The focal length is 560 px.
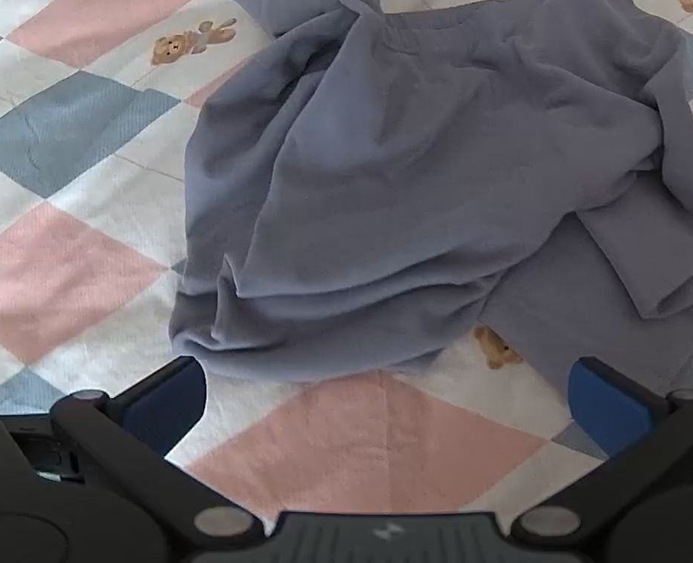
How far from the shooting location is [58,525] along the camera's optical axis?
59mm

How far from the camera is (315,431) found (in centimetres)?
34.6

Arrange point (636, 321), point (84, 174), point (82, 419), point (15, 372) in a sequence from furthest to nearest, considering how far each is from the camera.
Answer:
point (84, 174)
point (15, 372)
point (636, 321)
point (82, 419)

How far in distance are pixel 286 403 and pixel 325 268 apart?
9.3 cm

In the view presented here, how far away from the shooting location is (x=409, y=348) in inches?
13.41

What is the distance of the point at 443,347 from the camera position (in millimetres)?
354

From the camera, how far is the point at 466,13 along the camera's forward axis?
1.364 ft

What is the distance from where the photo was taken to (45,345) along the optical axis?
0.372 m

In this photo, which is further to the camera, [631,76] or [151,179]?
[151,179]

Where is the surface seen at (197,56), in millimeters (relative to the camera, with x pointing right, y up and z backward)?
(-127, 184, -430)

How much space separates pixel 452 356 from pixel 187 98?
0.281 meters

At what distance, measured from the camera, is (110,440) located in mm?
83

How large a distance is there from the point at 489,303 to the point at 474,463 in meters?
0.103

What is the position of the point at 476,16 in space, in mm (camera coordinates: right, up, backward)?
(103, 212, -407)

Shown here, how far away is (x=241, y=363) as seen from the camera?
344 millimetres

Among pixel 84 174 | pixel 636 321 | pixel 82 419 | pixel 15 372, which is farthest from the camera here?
pixel 84 174

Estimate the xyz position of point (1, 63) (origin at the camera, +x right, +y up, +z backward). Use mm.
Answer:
(-361, 211, -465)

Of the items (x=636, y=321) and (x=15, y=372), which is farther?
(x=15, y=372)

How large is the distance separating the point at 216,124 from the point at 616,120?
26.7cm

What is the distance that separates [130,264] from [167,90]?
0.488 feet

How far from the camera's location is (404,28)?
41.5cm

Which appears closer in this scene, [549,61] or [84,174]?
[549,61]

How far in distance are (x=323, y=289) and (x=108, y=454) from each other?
0.820ft
